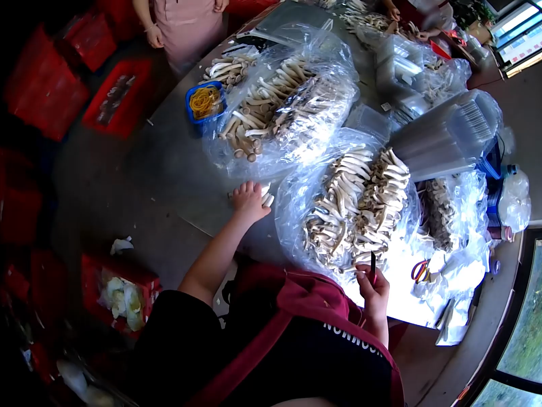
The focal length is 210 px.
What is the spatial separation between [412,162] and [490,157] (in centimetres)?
69.0

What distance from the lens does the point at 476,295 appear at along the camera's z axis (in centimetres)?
64.5

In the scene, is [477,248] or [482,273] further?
[477,248]

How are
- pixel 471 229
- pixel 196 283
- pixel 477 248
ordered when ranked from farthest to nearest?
1. pixel 477 248
2. pixel 471 229
3. pixel 196 283

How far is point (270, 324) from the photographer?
0.20 meters

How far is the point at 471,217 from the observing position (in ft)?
1.73

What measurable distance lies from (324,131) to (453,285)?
2.828 ft

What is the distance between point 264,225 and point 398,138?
0.54 meters

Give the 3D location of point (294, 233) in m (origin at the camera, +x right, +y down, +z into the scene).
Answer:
(0.064, 0.085, 0.581)

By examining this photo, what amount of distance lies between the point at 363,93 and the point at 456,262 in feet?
2.91

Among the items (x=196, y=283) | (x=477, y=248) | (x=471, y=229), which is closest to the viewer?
(x=196, y=283)

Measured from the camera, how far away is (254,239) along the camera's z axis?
0.62 m

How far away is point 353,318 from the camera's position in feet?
1.54

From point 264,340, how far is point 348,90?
26.17 inches

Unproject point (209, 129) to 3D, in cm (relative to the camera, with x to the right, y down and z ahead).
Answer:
(-18.7, -21.6, 57.2)

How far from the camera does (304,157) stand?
60.0 centimetres

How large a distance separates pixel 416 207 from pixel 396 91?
45.6 centimetres

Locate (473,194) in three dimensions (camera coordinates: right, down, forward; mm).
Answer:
(736, -36, 494)

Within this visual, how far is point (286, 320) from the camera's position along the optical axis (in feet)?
0.71

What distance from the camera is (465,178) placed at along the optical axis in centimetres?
51.7

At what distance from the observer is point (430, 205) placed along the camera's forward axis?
636 mm

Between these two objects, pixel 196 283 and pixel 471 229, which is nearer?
pixel 196 283

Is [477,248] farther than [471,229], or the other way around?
[477,248]
